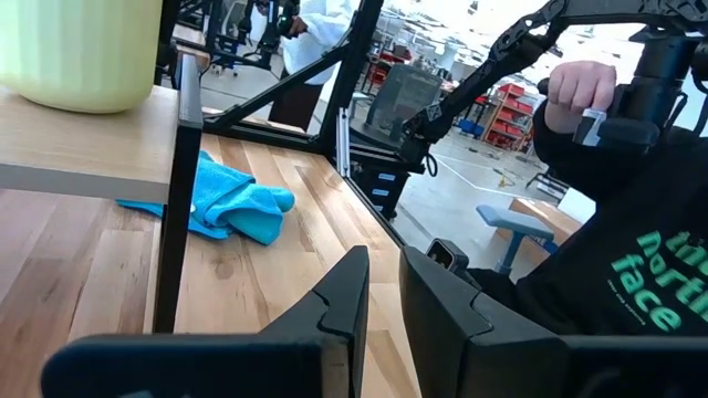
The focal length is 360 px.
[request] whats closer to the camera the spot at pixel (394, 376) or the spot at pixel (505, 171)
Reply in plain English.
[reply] The spot at pixel (394, 376) is closest.
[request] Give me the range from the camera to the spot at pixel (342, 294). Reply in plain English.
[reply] 7.3 cm.
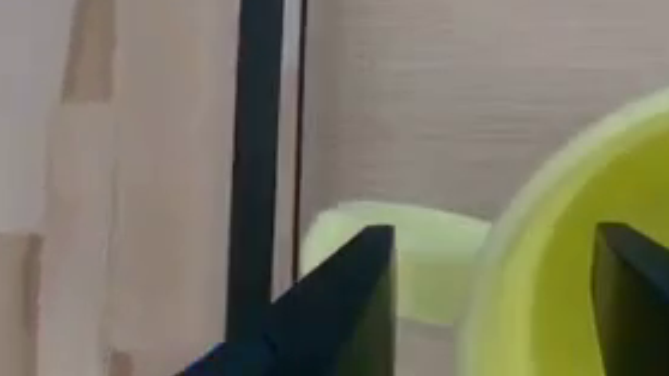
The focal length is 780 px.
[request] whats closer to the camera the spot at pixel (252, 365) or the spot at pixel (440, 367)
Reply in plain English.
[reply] The spot at pixel (252, 365) is closest.
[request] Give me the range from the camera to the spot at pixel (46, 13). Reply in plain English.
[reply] 43.3 cm.
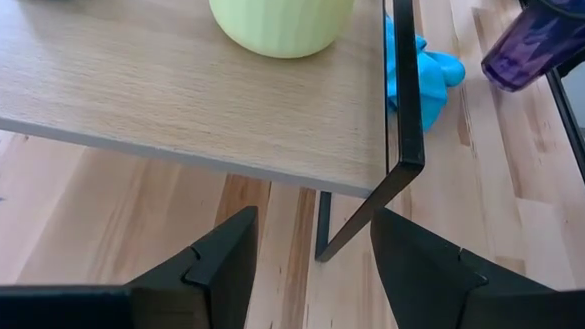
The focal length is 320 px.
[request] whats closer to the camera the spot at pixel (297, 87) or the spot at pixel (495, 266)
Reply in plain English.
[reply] The spot at pixel (495, 266) is closest.
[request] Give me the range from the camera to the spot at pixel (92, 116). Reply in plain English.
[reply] 15.6 cm.
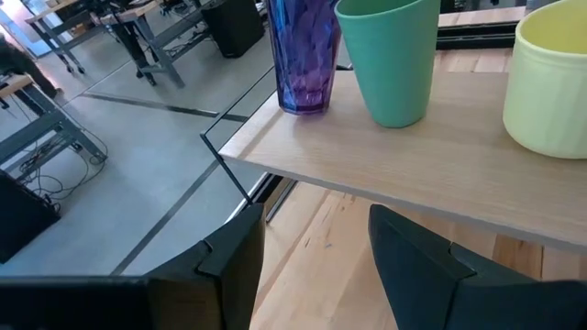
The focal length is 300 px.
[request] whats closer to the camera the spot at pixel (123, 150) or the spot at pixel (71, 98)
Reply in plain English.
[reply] The spot at pixel (123, 150) is closest.
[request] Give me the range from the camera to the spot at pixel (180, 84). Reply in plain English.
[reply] 327.7 cm.
